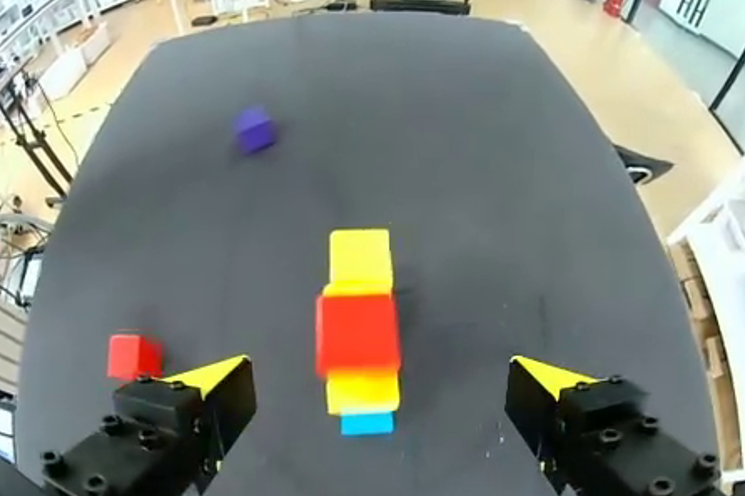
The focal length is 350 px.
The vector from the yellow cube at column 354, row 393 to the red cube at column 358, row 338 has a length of 3.5 centimeters.
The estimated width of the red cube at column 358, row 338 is 3.0 centimeters.
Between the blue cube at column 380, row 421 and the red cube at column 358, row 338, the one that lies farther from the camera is the blue cube.
